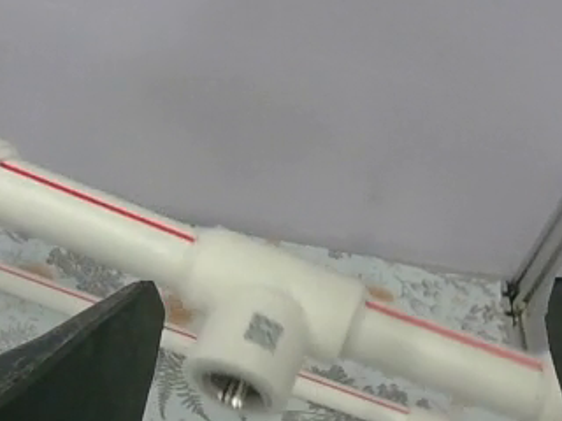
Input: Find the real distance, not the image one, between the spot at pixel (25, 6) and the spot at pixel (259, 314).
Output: 509 millimetres
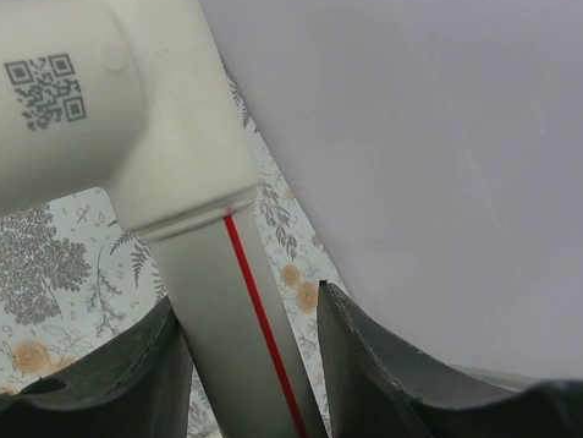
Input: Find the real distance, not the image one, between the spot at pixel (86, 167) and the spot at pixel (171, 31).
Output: 31 millimetres
